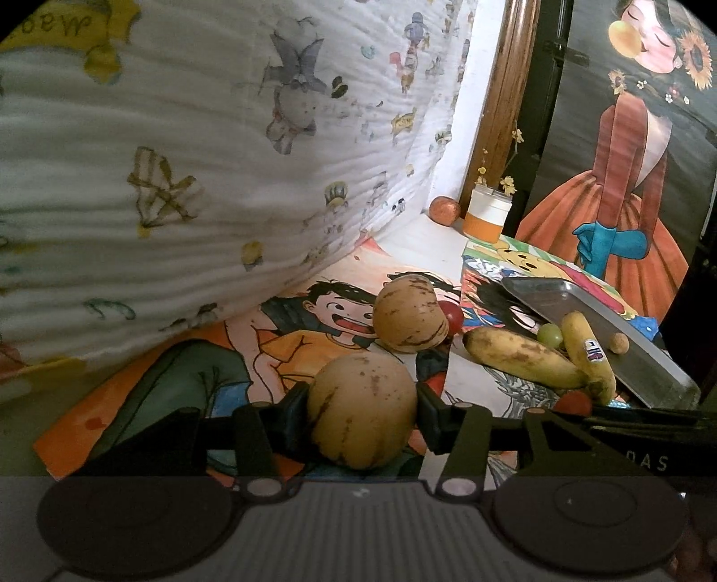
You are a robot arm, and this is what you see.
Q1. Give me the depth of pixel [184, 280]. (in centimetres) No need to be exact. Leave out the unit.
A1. 13

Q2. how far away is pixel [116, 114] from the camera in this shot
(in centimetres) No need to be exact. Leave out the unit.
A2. 7

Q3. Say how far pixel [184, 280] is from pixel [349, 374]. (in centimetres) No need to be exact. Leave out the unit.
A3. 8

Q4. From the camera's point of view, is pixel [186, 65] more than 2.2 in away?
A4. Yes

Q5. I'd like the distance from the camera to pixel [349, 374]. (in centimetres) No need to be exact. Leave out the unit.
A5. 13

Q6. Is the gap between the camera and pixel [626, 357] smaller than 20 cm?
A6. No

